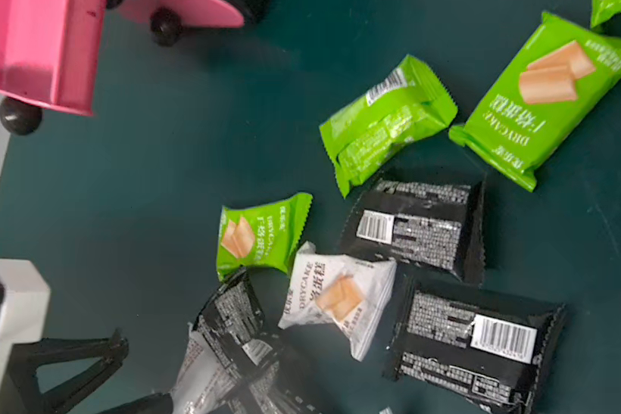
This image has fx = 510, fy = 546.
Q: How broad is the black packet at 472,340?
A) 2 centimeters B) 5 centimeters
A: B
